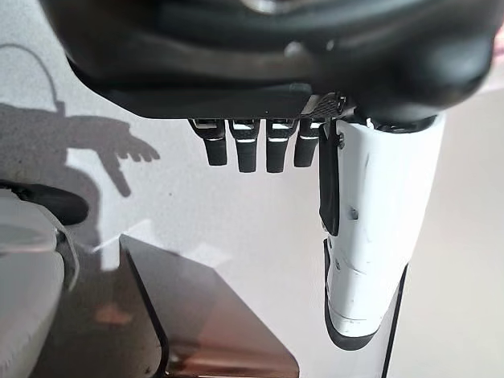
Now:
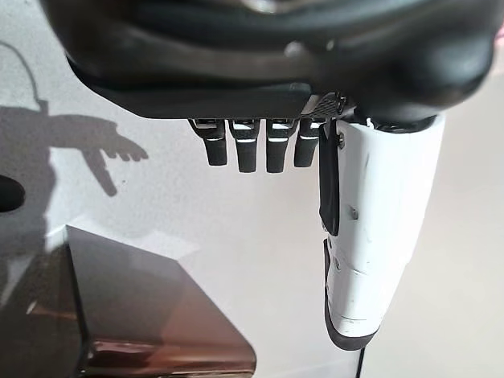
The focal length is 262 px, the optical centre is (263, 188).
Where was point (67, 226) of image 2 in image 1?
[122, 235]
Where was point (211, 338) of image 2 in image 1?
[259, 346]
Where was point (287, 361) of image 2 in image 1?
[311, 372]
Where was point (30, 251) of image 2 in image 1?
[91, 257]
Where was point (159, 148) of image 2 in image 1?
[202, 163]
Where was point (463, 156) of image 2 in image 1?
[495, 172]
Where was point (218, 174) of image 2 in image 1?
[252, 187]
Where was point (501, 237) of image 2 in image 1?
out of view
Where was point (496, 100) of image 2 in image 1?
out of view
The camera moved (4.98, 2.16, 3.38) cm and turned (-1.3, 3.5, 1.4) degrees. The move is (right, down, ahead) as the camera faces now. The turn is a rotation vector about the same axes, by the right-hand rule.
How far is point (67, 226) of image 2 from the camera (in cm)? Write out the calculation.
Match in image 1: (122, 235)
Lens distortion: small
Without the rotation = (122, 235) rotated by (1.3, -3.5, -1.4) degrees = (102, 234)
Disparity in x = 102 − 67 = 35 px
Pixels from centre = 102 − 263 = -161 px
Depth = (focal length × move right − pixels from centre × move ahead) / disparity = (262 × 4.98 − (-161) × 3.38) / 35 = (1304.76 − (-544.18)) / 35 = 1848.94 / 35 = 52.8 cm
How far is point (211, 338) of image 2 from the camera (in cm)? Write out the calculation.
Match in image 1: (259, 346)
Lens distortion: small
Without the rotation = (259, 346) rotated by (1.3, -3.5, -1.4) degrees = (247, 339)
Disparity in x = 247 − 211 = 36 px
Pixels from centre = 247 − 263 = -16 px
Depth = (focal length × move right − pixels from centre × move ahead) / disparity = (262 × 4.98 − (-16) × 3.38) / 36 = (1304.76 − (-54.08)) / 36 = 1358.84 / 36 = 37.7 cm
